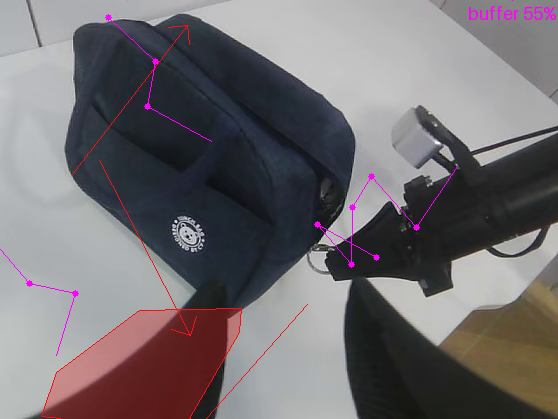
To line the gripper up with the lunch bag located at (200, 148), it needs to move 6 cm left.
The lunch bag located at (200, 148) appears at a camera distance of 30 cm.
